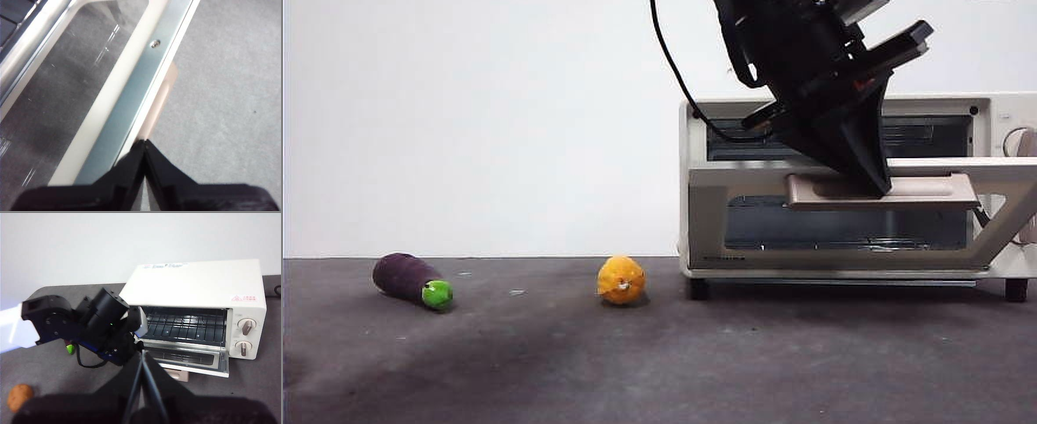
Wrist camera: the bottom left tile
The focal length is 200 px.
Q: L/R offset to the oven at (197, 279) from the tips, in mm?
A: 143 millimeters right.
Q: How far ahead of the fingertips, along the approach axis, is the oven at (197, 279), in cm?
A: 41.0 centimeters.
